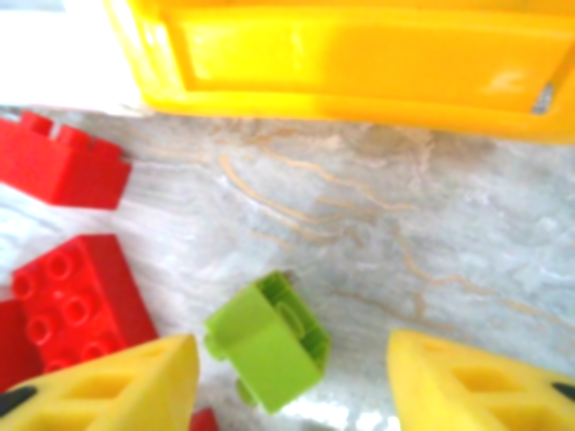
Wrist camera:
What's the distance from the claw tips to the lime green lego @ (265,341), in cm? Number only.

0.7

